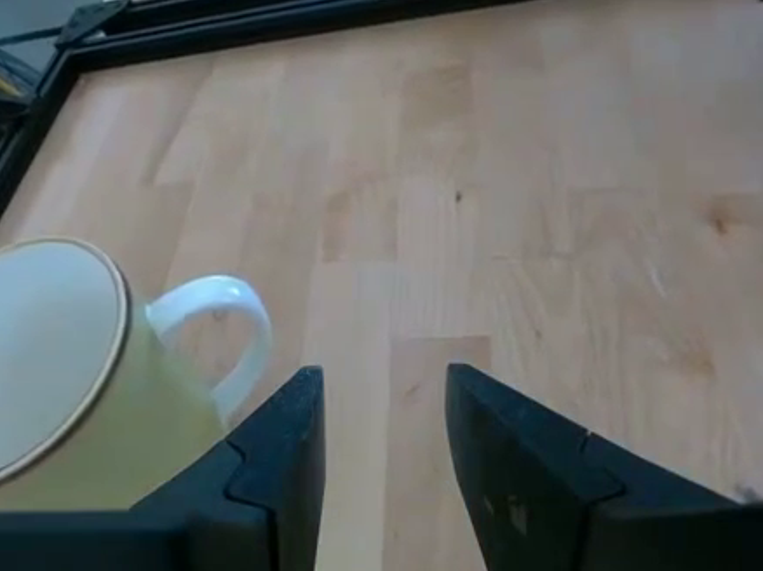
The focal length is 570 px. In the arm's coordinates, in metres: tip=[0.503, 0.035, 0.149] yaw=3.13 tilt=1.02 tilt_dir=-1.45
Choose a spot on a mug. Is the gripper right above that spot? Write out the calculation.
Mug: at (42, 409)
Going straight down, the gripper lands at: (436, 556)
Gap right in the picture: about -0.106 m
Gap up in the picture: about 0.022 m
Picture right, in the arm's axes = (cos(yaw), sin(yaw)) = (cos(3.13), sin(3.13)) = (-1.000, 0.012)
Picture up, in the arm's axes = (-sin(yaw), cos(yaw)) = (-0.012, -1.000)
Move = gap right * picture right + gap up * picture up = -0.106 * (-1.000, 0.012) + 0.022 * (-0.012, -1.000) = (0.106, -0.023) m
New position = tip + move = (0.503, 0.035) + (0.106, -0.023) = (0.609, 0.012) m
Distance to move = sqrt(0.106^2 + (-0.023)^2) = 0.108 m
Lined up (within 0.02 m)? 0.108 >= 0.02, so no
